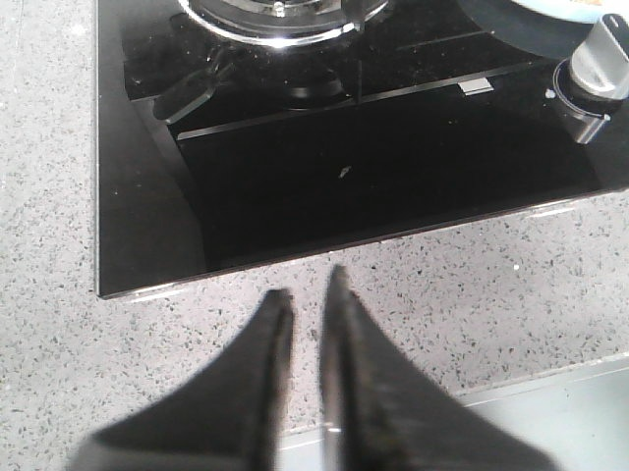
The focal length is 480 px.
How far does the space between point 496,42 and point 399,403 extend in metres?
0.316

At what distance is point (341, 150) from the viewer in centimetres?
29.5

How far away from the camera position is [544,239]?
0.872 ft

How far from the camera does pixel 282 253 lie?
0.875 feet

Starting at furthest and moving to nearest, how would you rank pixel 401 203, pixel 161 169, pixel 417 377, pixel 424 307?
1. pixel 161 169
2. pixel 401 203
3. pixel 424 307
4. pixel 417 377

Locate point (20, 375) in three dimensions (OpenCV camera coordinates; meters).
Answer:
(-0.150, 0.082, 0.247)

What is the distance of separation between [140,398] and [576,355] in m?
0.215

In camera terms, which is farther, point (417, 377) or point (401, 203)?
point (401, 203)

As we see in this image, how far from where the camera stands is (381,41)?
335 millimetres

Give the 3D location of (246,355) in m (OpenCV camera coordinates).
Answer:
(-0.012, 0.025, 0.086)

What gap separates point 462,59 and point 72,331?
28.8 centimetres

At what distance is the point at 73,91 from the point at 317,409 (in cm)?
26.5

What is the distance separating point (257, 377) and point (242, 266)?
19.1 cm

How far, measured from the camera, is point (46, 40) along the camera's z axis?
36.0 centimetres

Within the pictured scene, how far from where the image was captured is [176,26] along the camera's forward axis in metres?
0.354

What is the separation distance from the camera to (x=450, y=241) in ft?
0.881

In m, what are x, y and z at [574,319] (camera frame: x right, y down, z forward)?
(0.131, 0.053, 0.245)

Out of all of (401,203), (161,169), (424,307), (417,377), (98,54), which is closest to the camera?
(417,377)

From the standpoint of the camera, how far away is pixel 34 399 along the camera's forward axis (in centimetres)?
24.1

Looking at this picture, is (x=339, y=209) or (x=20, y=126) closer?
(x=339, y=209)

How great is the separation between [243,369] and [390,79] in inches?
10.70

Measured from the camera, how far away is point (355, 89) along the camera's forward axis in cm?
31.7

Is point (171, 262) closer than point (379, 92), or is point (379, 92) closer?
point (171, 262)
